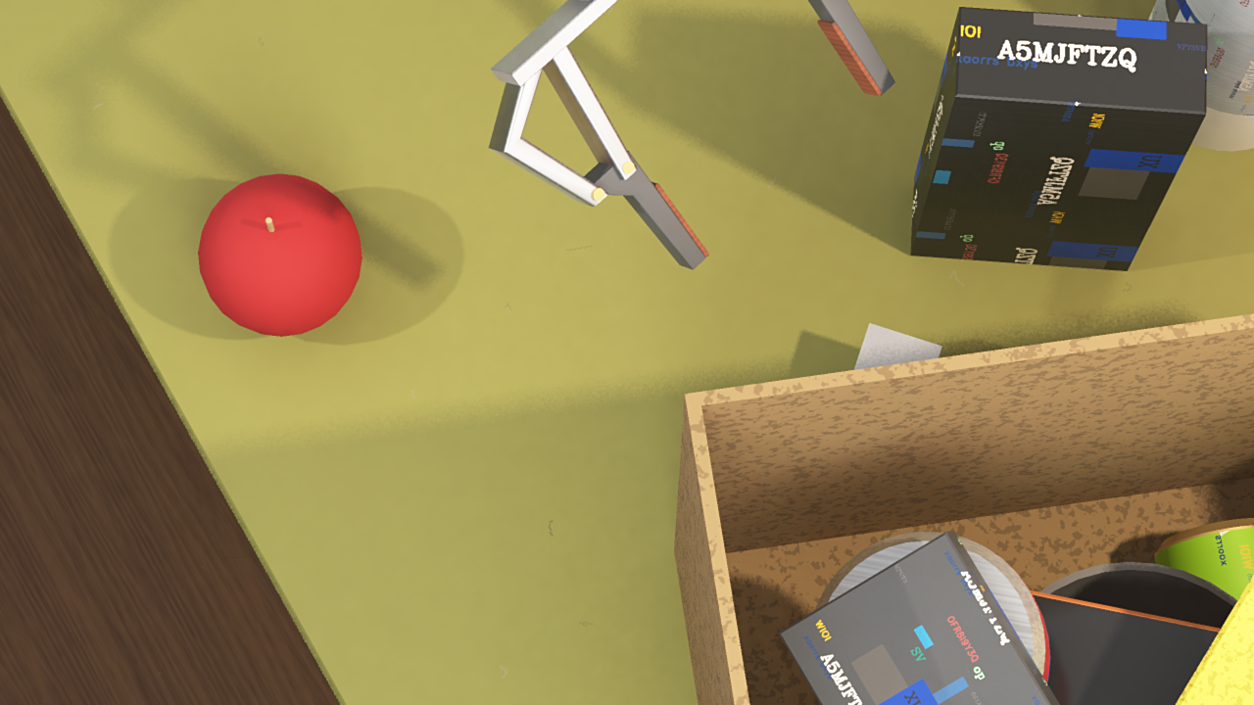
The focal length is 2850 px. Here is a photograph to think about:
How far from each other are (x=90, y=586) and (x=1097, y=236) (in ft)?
3.14

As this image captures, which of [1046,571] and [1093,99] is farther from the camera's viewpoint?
[1046,571]

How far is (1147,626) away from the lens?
104.2 centimetres

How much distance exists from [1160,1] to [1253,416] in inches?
7.72

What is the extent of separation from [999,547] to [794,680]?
10.1 centimetres

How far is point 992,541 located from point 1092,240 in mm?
131

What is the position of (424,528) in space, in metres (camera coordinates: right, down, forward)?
(-0.083, 0.072, 1.170)

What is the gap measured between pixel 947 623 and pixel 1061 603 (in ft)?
0.29

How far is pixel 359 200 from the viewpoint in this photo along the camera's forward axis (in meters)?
1.21

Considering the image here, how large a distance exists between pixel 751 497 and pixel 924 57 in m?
0.25

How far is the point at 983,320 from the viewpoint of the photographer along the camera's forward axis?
119.8cm

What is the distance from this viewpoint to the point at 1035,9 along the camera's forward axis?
1242 millimetres

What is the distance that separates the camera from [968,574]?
979 millimetres

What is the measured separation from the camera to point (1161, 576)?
42.38 inches

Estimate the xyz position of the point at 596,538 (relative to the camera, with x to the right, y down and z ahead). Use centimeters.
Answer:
(-1.3, 7.6, 116.9)

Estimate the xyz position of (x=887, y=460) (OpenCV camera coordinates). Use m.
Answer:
(0.097, 0.040, 1.061)

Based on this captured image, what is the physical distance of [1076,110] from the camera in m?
1.05

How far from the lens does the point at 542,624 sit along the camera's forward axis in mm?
1158

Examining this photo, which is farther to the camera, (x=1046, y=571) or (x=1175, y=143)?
(x=1046, y=571)

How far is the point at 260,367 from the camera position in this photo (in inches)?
46.90

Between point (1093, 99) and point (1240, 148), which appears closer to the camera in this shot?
point (1093, 99)
